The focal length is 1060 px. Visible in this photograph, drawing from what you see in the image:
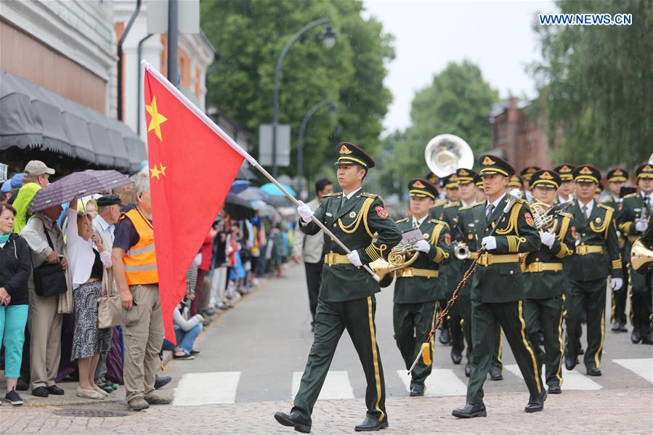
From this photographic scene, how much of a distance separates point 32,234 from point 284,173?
47849mm

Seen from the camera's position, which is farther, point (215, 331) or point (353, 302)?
point (215, 331)

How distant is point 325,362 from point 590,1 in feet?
80.3

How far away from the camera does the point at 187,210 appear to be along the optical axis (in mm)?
8430

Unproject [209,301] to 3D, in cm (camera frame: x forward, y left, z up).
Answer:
(1808, 199, -144)

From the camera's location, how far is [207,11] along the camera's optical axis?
49250 millimetres

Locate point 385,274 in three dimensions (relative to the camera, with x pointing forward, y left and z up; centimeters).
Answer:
(1062, -59, -57)

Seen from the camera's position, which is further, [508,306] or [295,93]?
[295,93]

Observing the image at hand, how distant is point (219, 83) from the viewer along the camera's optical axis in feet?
162

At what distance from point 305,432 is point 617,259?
220 inches

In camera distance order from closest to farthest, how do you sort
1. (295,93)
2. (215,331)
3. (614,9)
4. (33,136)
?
(33,136) → (215,331) → (614,9) → (295,93)

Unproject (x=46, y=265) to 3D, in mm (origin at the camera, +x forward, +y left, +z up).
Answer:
(9844, 2595, -445)

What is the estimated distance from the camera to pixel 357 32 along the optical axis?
57844 millimetres

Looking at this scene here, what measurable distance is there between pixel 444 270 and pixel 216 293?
25.4 ft

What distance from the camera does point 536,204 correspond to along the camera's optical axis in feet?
36.2

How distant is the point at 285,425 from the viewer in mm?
8117

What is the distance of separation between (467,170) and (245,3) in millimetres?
37606

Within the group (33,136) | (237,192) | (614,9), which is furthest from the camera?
(614,9)

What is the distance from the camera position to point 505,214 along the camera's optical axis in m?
9.02

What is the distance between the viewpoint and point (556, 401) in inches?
373

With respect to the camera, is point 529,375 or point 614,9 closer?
point 529,375

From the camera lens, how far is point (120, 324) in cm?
995

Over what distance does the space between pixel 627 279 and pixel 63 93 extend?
33.8 ft
